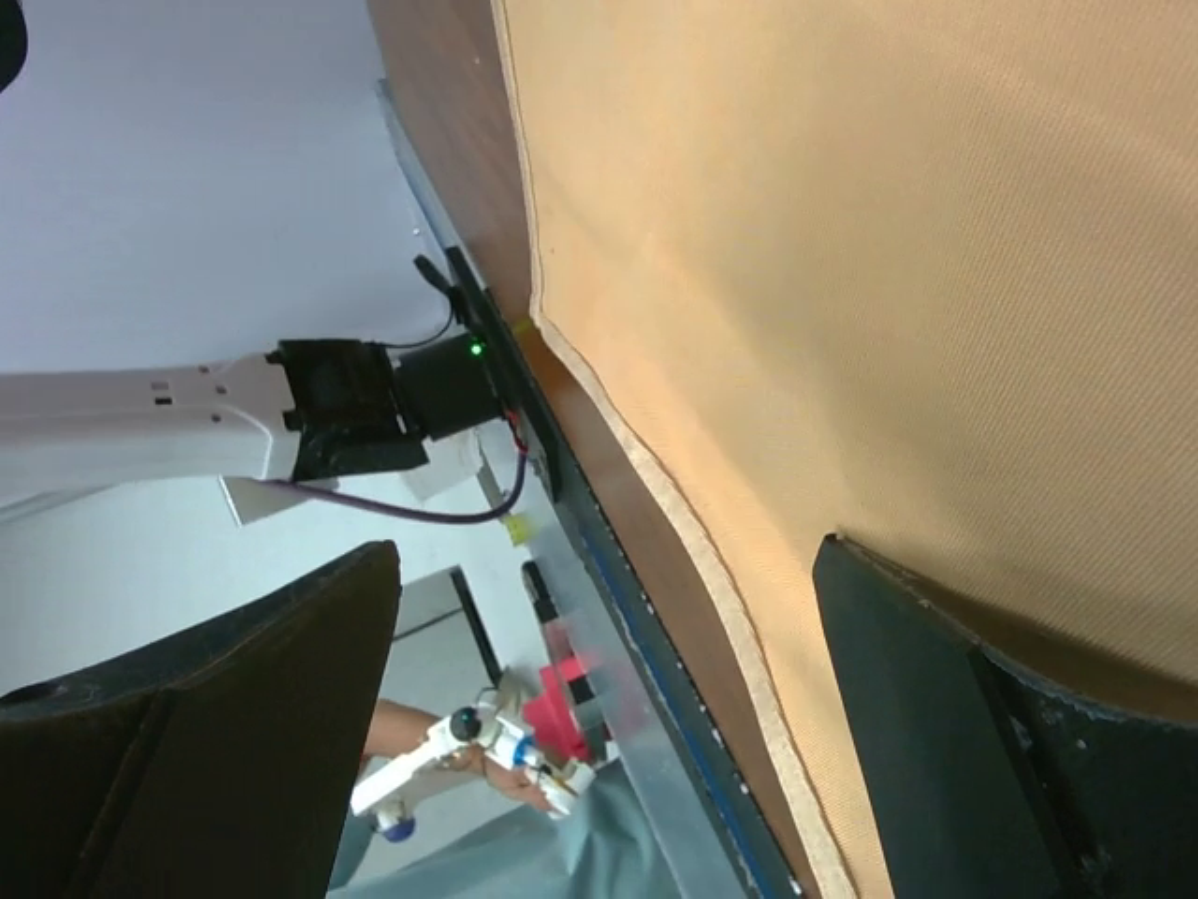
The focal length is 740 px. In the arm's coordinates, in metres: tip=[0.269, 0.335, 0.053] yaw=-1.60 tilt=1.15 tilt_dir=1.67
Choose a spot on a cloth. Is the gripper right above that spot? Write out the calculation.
Cloth: at (867, 248)
Where the gripper would land: (783, 478)
Gap right in the picture ≈ 0.002 m
Gap up in the picture ≈ 0.065 m
Picture right, in the arm's axes = (cos(yaw), sin(yaw)) = (cos(-1.60), sin(-1.60)) = (-0.029, -1.000)
Picture up, in the arm's axes = (-sin(yaw), cos(yaw)) = (1.000, -0.029)
Move = gap right · picture right + gap up · picture up = 0.002 · (-0.029, -1.000) + 0.065 · (1.000, -0.029) = (0.065, -0.004) m
Target = tip + move = (0.269, 0.335) + (0.065, -0.004) = (0.334, 0.331) m
Distance to move = √(0.065² + (-0.004)²) = 0.065 m
Lined up (within 0.02 m)? 0.065 ≥ 0.02, so no
